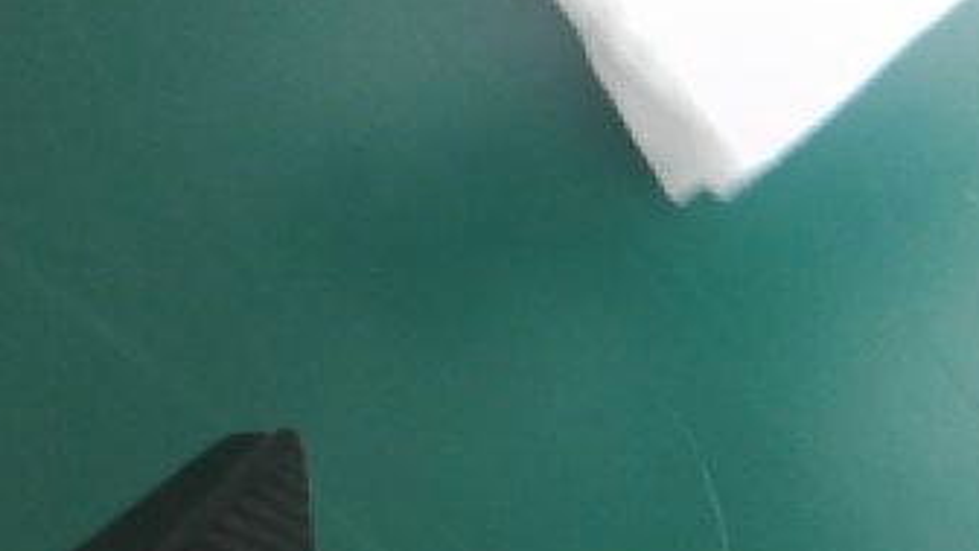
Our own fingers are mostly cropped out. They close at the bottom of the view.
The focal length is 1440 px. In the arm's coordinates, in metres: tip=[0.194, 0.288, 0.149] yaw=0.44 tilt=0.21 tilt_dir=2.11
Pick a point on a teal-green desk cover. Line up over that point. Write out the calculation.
Teal-green desk cover: pixel (187, 120)
Spot straight below the gripper: (713, 327)
Gap right in the picture ≈ -0.065 m
Gap up in the picture ≈ 0.025 m
Picture right, in the arm's axes = (cos(yaw), sin(yaw)) = (cos(0.44), sin(0.44)) = (0.905, 0.426)
Picture up, in the arm's axes = (-sin(yaw), cos(yaw)) = (-0.426, 0.905)
Move = gap right * picture right + gap up * picture up = -0.065 * (0.905, 0.426) + 0.025 * (-0.426, 0.905) = (-0.069, -0.005) m
Target = tip + move = (0.194, 0.288) + (-0.069, -0.005) = (0.125, 0.283) m
Length of the move = sqrt((-0.069)^2 + (-0.005)^2) = 0.069 m
Lined up to begin with (within 0.02 m)? 0.069 >= 0.02, so no
